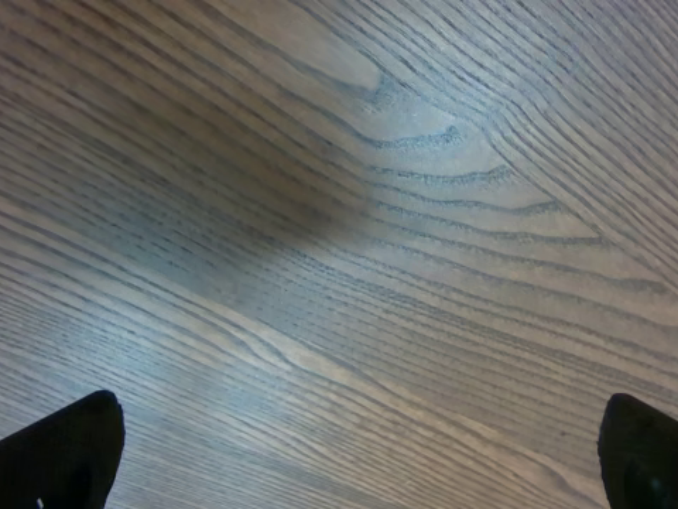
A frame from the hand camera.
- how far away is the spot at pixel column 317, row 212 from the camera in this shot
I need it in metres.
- 0.203 m.
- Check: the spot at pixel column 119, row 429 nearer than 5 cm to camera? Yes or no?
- no
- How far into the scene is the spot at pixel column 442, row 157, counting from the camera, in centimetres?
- I'd say 19.9 cm.
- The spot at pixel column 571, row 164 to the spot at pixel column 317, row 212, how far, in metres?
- Looks like 0.118 m.
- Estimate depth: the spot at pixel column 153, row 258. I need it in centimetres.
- Maybe 20.3 cm.
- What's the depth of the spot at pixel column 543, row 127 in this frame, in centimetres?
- Roughly 19.8 cm from the viewpoint.
